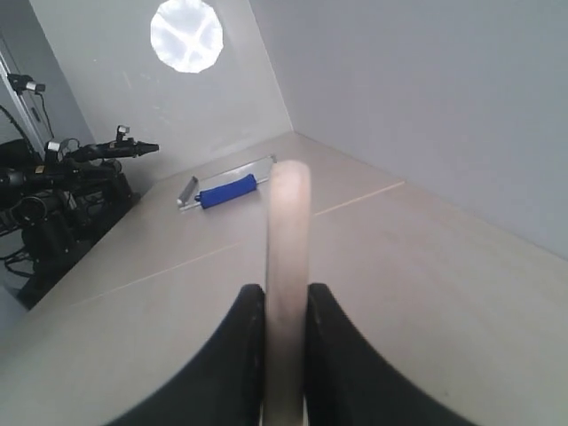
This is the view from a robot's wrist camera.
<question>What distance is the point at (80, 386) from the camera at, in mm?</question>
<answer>About 475 mm.</answer>
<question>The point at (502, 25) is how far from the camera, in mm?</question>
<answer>About 369 mm.</answer>
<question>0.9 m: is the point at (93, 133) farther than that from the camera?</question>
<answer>Yes.</answer>
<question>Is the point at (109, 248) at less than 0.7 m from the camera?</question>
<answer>No.</answer>
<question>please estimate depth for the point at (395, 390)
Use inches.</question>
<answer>About 2.8 in.</answer>
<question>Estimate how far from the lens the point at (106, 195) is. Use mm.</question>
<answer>About 1631 mm.</answer>
